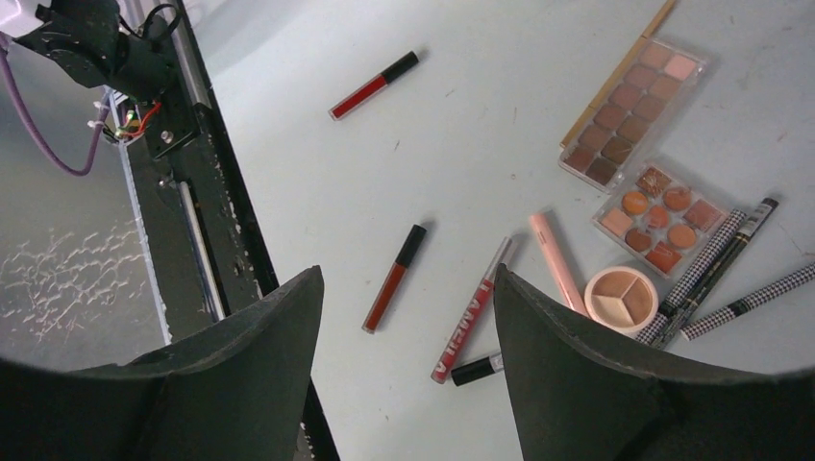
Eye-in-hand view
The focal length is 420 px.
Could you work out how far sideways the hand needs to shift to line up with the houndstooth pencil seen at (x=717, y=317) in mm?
221mm to the right
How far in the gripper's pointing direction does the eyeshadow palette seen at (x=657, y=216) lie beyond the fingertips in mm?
126mm
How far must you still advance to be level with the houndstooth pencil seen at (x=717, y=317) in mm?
54mm
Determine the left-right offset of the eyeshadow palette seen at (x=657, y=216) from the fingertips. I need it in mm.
192mm to the right
